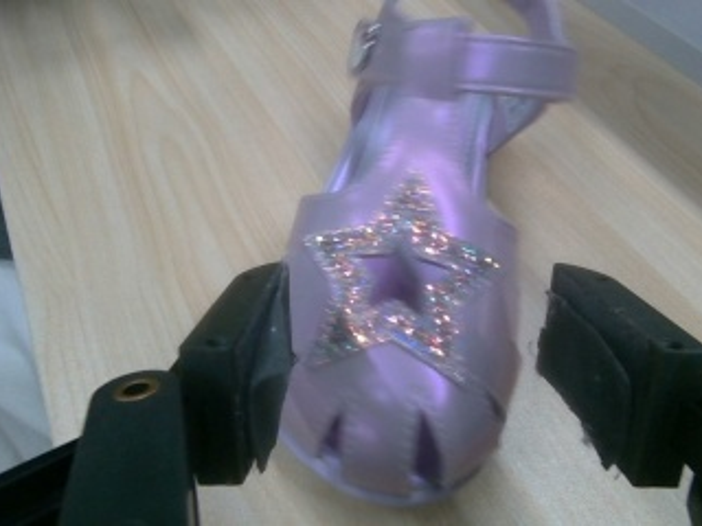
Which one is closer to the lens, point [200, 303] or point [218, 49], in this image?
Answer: Point [200, 303].
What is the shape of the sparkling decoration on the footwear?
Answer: A five-pointed star
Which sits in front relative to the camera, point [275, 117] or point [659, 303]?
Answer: Point [659, 303].
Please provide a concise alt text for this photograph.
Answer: A shiny child's sandal with a glittery decoration rests on a wood-grain surface between two dark gripper fingers.
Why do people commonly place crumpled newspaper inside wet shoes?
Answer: The newspaper absorbs moisture and helps the shoes to dry while keeping their form.
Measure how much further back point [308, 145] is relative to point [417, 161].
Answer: About 0.070 m.
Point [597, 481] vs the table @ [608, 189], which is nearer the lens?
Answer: Point [597, 481].
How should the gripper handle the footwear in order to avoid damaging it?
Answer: Grip the sides gently, without scraping the decoration.
